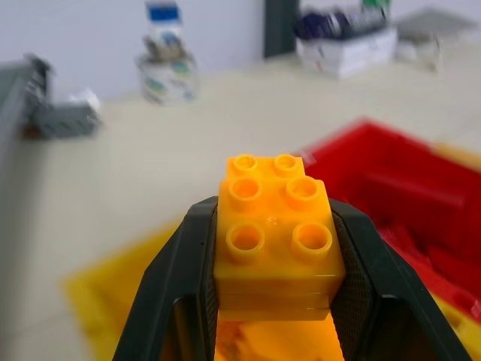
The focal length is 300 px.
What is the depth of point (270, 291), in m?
0.07
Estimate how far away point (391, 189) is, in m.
0.21
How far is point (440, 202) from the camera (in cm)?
18.5
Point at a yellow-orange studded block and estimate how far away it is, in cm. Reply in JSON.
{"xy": [279, 270], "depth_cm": 7.1}
